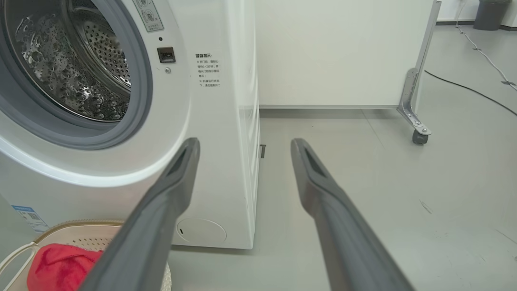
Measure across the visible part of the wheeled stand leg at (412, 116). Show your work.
True size ≈ 25.6 cm
Opposite edges: (405, 78), (418, 144)
Size in the image = √((418 - 405)² + (144 - 78)²) = 67 px
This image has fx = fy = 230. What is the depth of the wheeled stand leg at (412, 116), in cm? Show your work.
Depth = focal length · true size / size in the image = 230 · 25.6 / 67 = 87.9 cm
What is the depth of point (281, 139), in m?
0.948
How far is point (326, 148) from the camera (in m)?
0.874
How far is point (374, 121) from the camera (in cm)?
100.1
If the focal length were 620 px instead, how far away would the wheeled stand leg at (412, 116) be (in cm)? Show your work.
Depth = focal length · true size / size in the image = 620 · 25.6 / 67 = 236.9 cm
